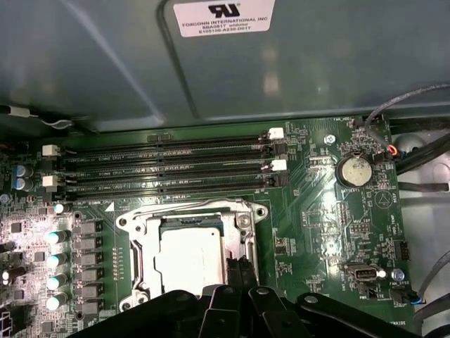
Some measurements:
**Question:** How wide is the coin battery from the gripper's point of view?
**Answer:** 0.024 meters

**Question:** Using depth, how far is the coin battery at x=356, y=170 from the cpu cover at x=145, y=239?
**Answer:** 0.148 meters

